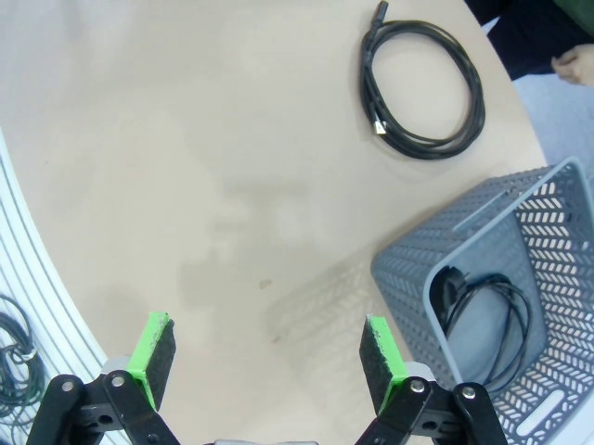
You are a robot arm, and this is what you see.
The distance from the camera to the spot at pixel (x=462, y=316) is 356 millimeters.
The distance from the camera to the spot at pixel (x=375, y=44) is 313 millimeters.
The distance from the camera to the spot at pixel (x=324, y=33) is 318 millimeters.
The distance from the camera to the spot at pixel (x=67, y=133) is 283 millimeters.
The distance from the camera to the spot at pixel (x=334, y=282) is 333 millimeters.
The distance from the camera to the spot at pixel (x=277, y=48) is 312 millimeters.
